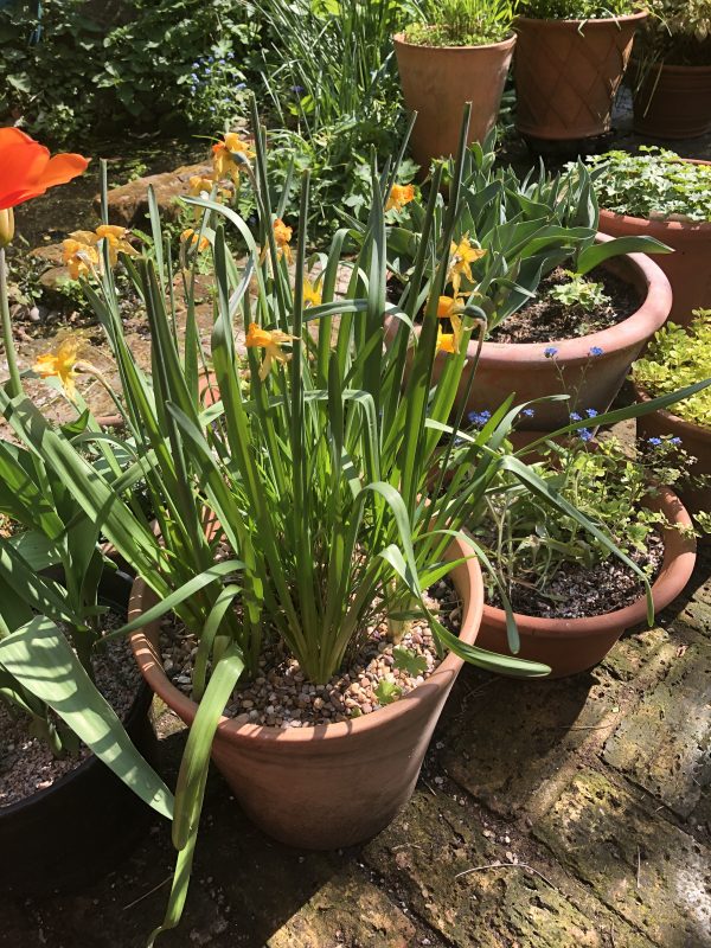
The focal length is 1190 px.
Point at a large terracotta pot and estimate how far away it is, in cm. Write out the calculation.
Pixel: (325, 756)
Edge pixels: (216, 763), (436, 721)
Span in the image = sqrt((436 - 216)**2 + (763 - 721)**2) = 224 px
True span ~ 19.6 cm
Depth = focal length * true span / span in the image = 1190 * 19.6 / 224 = 104.1 cm
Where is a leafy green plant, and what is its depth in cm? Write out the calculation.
Pixel: (593, 493)
Edge pixels: (488, 581), (678, 450)
Span in the image = sqrt((678 - 488)**2 + (581 - 450)**2) = 231 px
True span ~ 24.7 cm
Depth = focal length * true span / span in the image = 1190 * 24.7 / 231 = 127.2 cm
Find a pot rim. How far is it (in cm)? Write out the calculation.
Pixel: (316, 730)
Edge pixels: (157, 691), (473, 641)
Span in the image = sqrt((473 - 157)**2 + (691 - 641)**2) = 320 px
True span ~ 26.9 cm
Depth = focal length * true span / span in the image = 1190 * 26.9 / 320 = 100.0 cm
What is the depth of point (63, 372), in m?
0.928
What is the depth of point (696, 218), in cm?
161.9
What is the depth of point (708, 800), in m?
1.171
